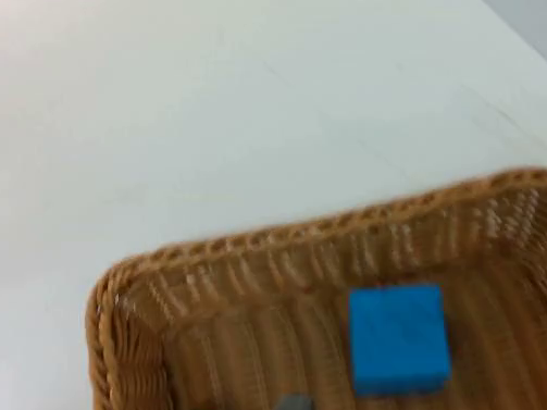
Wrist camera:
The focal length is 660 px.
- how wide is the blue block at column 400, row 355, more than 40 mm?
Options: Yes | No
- Yes
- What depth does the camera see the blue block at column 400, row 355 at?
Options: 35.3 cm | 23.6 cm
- 35.3 cm
